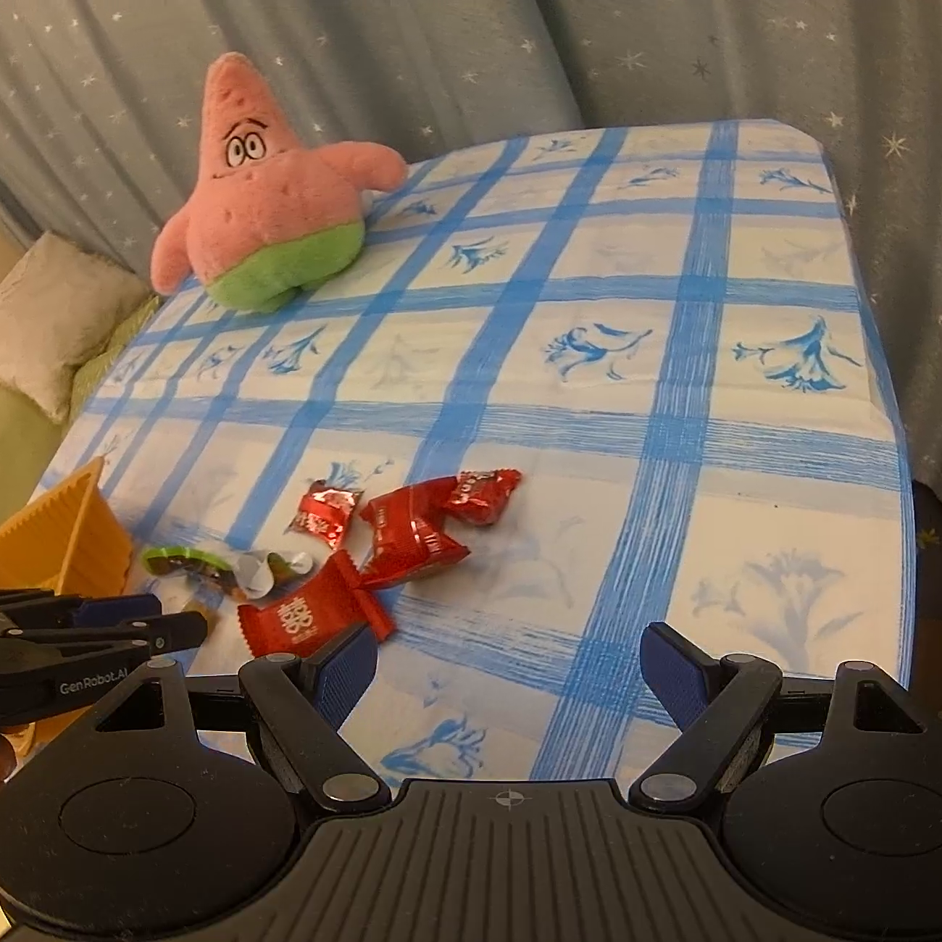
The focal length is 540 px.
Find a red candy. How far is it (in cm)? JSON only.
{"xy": [480, 498], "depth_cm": 23.7}
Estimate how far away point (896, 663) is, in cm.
15.4
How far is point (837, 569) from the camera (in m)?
0.182
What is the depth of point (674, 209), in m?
0.350
